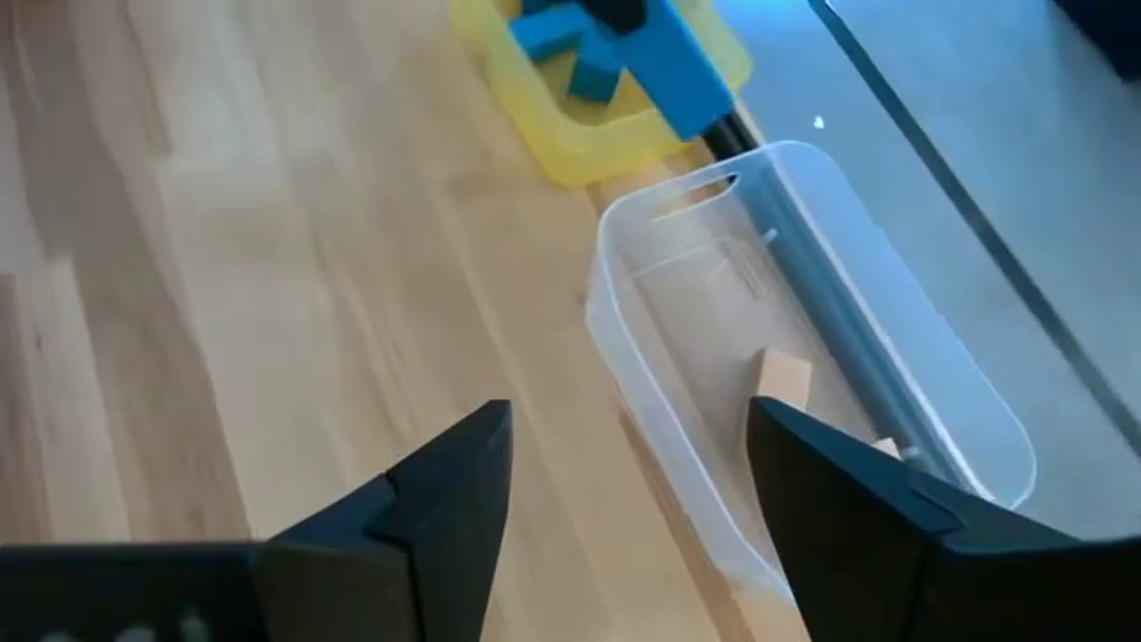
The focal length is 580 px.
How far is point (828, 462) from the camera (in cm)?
7.7
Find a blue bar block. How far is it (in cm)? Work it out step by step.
Position in the image: (671, 68)
Endpoints: (641, 85), (699, 46)
Size in the image = sqrt((699 - 641)^2 + (85 - 46)^2) = 70 px
Real size ≈ 3.2 cm
Depth = focal length * real size / size in the image = 580 * 3.2 / 70 = 26.5 cm
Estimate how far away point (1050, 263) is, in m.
1.60
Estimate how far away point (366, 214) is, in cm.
32.4
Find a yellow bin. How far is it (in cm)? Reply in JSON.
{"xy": [592, 141], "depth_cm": 32.0}
